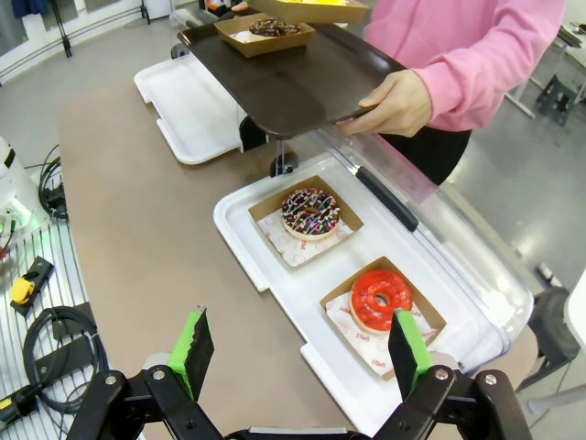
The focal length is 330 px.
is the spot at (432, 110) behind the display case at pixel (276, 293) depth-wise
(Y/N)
N
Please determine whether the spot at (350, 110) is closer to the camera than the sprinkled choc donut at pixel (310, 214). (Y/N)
Y
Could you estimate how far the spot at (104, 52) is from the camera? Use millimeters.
roughly 2633 mm
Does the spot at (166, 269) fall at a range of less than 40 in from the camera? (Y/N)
Y
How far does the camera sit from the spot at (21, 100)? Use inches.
roughly 88.8 in
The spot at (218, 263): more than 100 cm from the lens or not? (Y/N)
N
